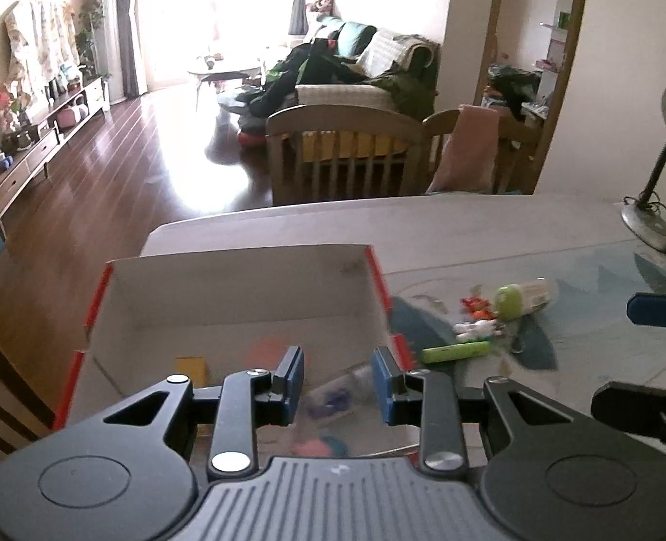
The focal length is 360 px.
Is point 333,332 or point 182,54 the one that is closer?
point 333,332

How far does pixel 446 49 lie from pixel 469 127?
115.0cm

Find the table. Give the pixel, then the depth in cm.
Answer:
[487,226], 59.8 cm

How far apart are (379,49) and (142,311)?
2.33 m

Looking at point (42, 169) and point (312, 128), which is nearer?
point (312, 128)

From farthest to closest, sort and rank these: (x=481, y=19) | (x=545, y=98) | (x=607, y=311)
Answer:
(x=545, y=98) > (x=481, y=19) > (x=607, y=311)

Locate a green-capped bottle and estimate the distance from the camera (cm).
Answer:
(521, 297), 41.5 cm

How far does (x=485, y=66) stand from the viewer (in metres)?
1.89

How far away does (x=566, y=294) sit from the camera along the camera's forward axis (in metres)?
0.48

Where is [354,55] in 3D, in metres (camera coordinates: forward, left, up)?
(2.622, -0.169, 1.778)

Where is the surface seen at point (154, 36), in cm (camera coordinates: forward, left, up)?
(345.9, 226.3, 294.1)

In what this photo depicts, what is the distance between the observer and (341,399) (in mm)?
344

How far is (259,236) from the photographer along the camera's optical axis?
54.5 centimetres

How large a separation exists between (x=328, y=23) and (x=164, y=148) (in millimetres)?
2249

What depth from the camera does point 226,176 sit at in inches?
87.37

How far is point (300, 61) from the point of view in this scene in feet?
6.42

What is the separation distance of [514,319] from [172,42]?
4.87 m

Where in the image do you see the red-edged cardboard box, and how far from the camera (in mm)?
(241, 284), 378 mm

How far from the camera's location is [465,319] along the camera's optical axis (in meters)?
0.44

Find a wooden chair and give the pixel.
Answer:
(342, 158)

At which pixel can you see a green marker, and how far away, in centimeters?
[453, 351], 38.6 centimeters

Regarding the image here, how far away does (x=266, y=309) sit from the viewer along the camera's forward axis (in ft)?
1.34
